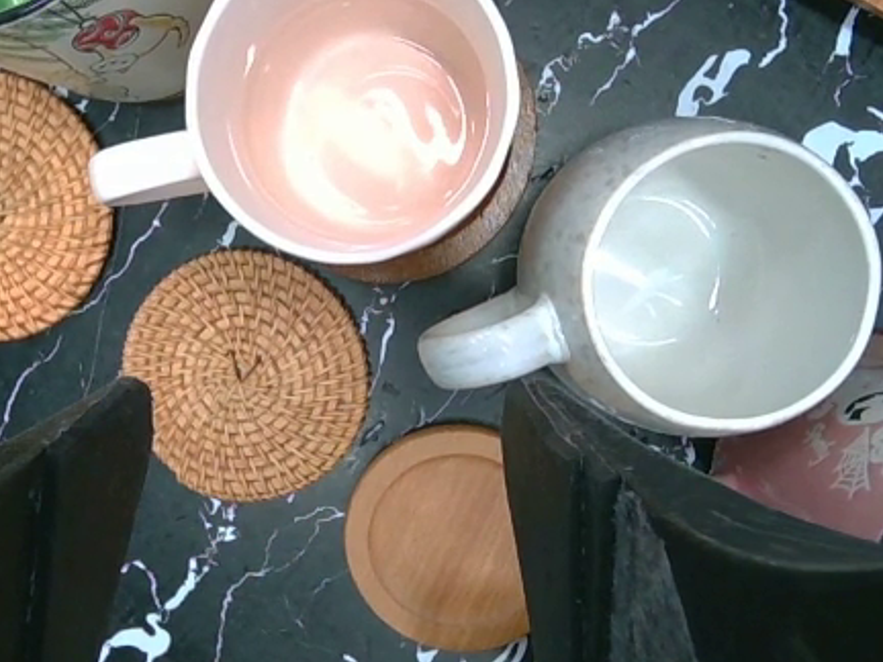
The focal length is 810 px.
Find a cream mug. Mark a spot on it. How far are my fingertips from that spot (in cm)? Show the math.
Where the fingertips would meet: pixel (325, 392), depth ~ 14.9 cm
Cream mug: pixel (698, 289), depth ~ 28.4 cm
Ahead = object depth - fingertip depth = 28.4 - 14.9 = 13.5 cm
Right of the fingertips ~ 12.5 cm
Down from the fingertips ~ -2.1 cm
Straight-line distance = sqrt(ahead**2 + right**2 + down**2) = sqrt(13.5**2 + 12.5**2 + (-2.1)**2) = 18.5 cm
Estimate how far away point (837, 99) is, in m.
0.287
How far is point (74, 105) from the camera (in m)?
0.316
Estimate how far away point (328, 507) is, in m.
0.321
